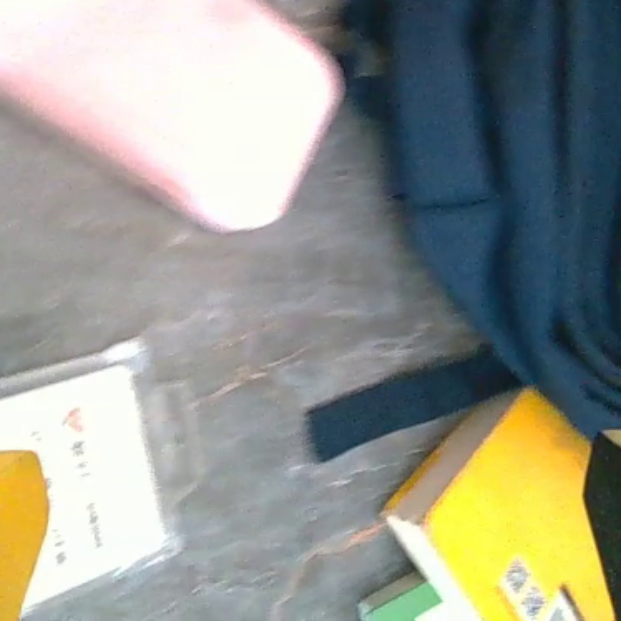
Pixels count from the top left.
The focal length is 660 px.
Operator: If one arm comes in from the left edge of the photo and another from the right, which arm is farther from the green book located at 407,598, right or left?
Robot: left
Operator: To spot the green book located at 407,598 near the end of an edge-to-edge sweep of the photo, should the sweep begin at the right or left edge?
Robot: left
